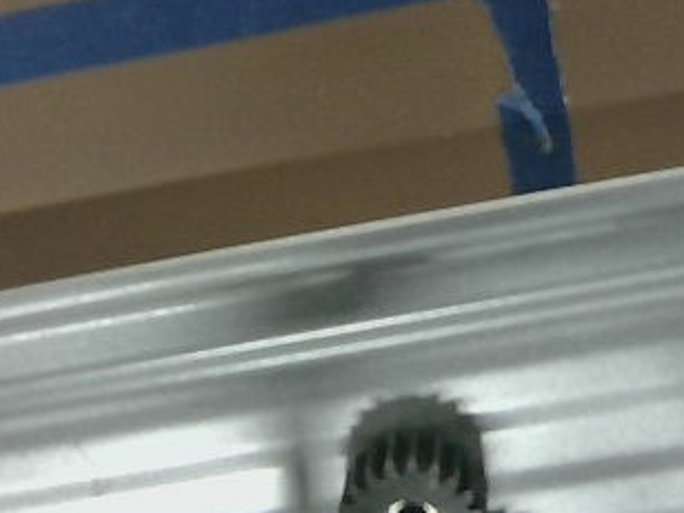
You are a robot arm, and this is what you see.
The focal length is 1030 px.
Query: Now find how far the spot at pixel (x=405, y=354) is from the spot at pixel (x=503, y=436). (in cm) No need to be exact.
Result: 2 centimetres
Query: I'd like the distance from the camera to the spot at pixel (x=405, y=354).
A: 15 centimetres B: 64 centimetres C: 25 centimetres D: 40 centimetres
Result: A
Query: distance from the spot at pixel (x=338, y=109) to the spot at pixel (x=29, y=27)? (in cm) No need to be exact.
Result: 5 centimetres
